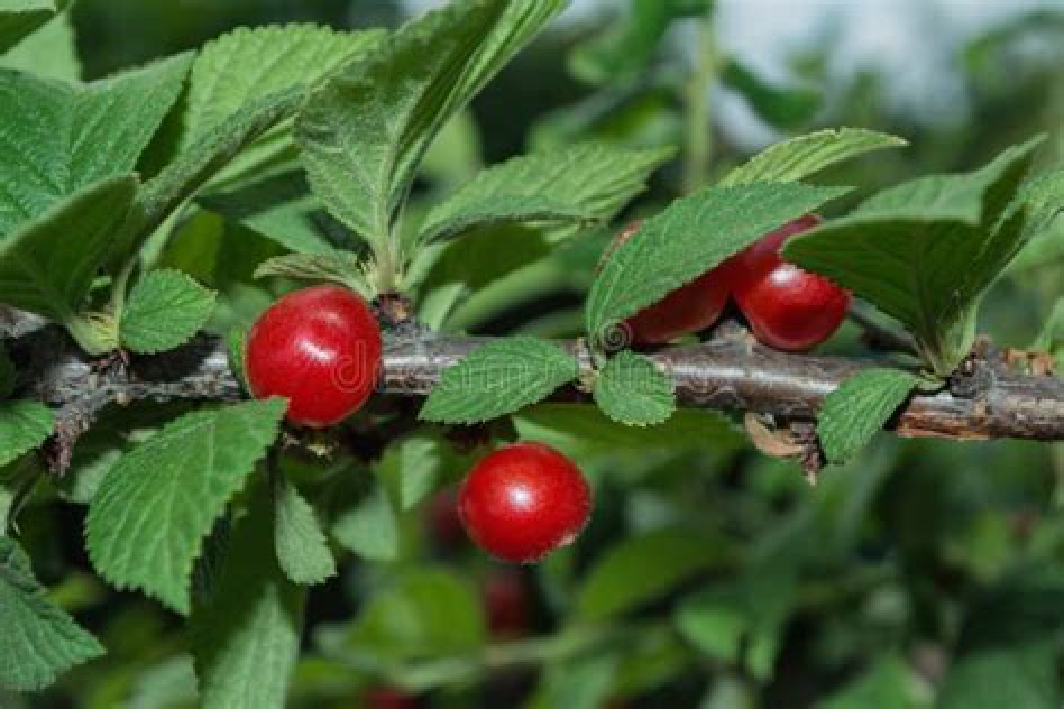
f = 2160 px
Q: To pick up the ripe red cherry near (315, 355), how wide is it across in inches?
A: 0.5 inches
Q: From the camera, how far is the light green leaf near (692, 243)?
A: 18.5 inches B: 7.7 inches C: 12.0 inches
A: B: 7.7 inches
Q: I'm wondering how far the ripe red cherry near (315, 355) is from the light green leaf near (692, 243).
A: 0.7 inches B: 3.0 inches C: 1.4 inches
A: C: 1.4 inches
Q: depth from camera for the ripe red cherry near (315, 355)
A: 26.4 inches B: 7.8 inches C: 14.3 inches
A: B: 7.8 inches
